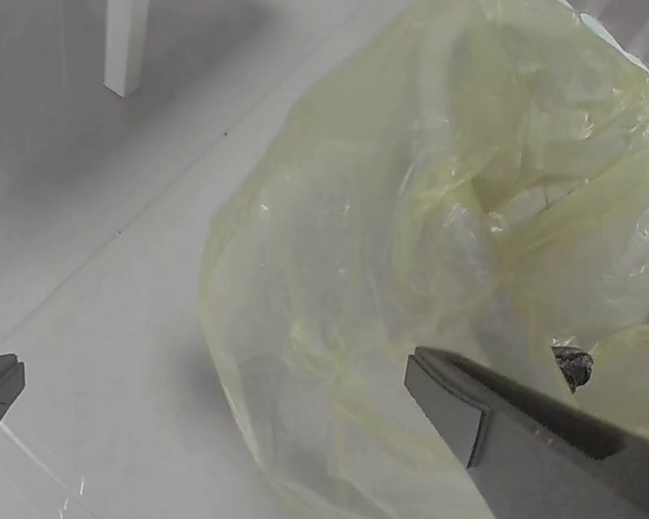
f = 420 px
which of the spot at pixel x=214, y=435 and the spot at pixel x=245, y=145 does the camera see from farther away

the spot at pixel x=245, y=145

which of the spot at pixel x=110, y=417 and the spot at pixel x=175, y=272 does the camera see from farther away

the spot at pixel x=175, y=272

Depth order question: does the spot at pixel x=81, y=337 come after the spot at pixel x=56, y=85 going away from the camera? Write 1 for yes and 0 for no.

0

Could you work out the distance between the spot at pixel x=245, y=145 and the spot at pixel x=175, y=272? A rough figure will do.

147mm

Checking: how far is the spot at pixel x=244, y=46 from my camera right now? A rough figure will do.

443mm

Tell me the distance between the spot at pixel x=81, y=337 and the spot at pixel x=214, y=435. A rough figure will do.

115mm

